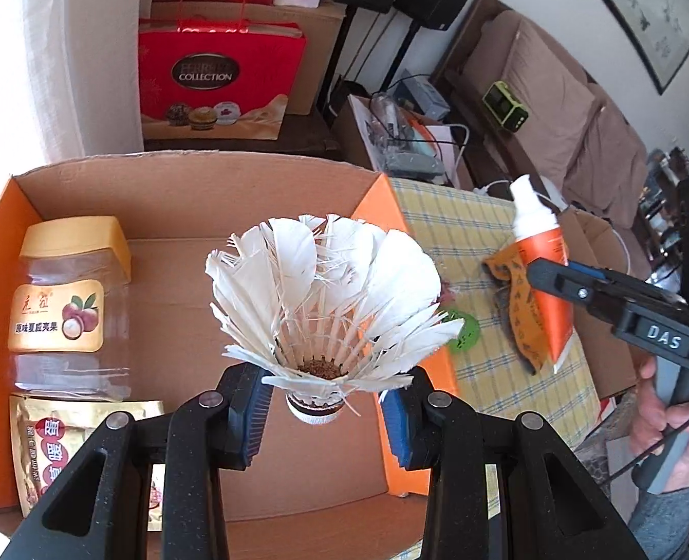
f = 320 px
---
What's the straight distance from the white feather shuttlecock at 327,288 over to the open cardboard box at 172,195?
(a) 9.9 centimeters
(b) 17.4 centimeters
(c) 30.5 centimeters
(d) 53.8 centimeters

(b) 17.4 centimeters

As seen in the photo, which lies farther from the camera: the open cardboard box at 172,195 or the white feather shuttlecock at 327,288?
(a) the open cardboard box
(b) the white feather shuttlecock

(a) the open cardboard box

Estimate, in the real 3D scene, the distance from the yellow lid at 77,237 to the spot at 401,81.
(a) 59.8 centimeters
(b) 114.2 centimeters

(b) 114.2 centimeters

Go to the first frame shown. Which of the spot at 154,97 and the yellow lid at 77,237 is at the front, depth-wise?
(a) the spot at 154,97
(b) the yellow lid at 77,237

(b) the yellow lid at 77,237

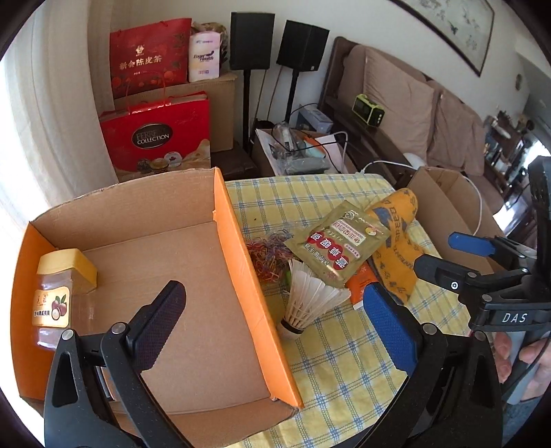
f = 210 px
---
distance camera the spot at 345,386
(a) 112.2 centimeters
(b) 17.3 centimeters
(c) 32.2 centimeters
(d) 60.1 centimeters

(b) 17.3 centimeters

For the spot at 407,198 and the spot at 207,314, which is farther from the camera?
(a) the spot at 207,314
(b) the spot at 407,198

(b) the spot at 407,198

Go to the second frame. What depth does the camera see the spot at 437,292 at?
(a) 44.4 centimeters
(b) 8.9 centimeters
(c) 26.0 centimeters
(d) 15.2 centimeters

(c) 26.0 centimeters

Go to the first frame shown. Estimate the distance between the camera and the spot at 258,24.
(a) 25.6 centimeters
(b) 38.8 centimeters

(b) 38.8 centimeters

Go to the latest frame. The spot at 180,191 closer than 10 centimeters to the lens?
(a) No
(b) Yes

(a) No

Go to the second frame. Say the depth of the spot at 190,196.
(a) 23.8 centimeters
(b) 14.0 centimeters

(a) 23.8 centimeters

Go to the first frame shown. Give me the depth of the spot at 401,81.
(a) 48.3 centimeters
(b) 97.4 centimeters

(b) 97.4 centimeters

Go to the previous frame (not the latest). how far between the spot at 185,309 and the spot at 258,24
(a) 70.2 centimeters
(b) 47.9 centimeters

(b) 47.9 centimeters

